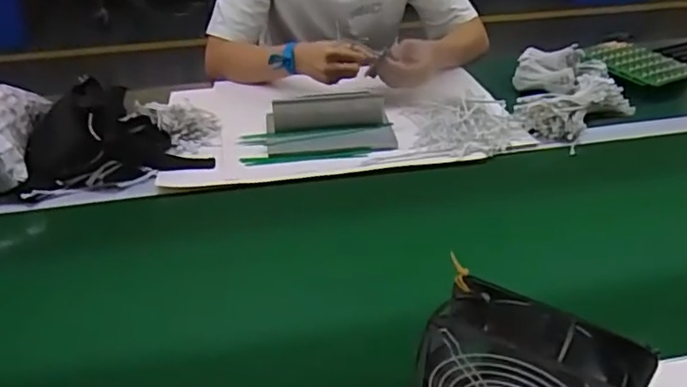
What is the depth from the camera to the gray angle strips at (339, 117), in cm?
95.3
